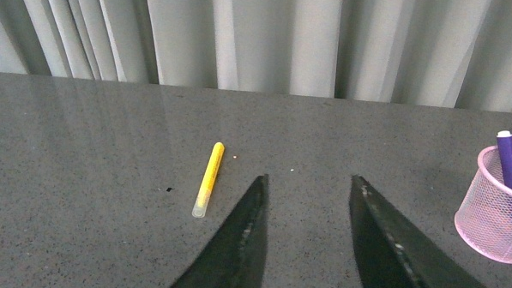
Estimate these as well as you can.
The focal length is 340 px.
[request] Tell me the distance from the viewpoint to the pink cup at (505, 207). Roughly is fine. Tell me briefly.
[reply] Approximately 34 centimeters.
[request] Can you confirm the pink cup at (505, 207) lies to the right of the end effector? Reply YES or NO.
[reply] YES
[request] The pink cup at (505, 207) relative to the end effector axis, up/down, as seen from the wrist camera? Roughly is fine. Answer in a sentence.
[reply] Jog 18 centimeters down.
